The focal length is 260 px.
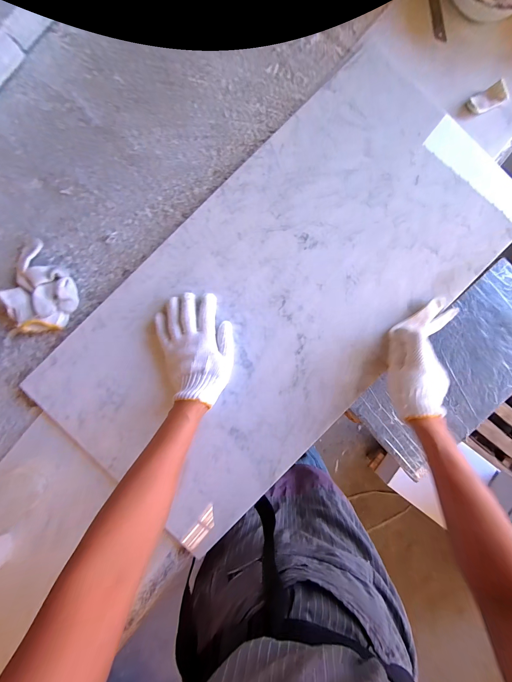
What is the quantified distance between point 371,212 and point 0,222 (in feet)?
2.041

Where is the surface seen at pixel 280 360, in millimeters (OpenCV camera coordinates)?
(42, 31, 414)

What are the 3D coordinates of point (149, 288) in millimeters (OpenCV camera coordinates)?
(-170, -86, 425)

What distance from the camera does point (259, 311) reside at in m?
0.417

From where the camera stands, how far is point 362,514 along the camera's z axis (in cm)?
113.2

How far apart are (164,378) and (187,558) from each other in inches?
12.54

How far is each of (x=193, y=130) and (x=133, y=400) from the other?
0.464m

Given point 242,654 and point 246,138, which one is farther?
point 246,138

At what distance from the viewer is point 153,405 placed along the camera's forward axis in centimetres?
41.8

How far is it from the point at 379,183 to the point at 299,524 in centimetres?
67.9

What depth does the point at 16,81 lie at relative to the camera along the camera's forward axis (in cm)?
44.8

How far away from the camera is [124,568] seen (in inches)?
9.54

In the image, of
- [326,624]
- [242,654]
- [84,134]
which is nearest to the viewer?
[242,654]

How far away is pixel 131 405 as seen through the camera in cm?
42.7

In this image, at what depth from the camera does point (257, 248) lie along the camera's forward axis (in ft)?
1.367

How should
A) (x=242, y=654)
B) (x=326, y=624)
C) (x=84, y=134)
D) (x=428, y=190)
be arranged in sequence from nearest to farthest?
(x=242, y=654)
(x=326, y=624)
(x=428, y=190)
(x=84, y=134)

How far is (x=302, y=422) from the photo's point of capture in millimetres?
412

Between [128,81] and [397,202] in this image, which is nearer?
[397,202]

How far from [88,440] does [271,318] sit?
352 millimetres

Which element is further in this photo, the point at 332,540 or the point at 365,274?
the point at 332,540

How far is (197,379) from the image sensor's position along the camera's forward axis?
37.9 centimetres

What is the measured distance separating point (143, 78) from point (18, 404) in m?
0.595

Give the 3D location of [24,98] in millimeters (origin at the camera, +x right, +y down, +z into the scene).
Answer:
(-381, -401, 448)
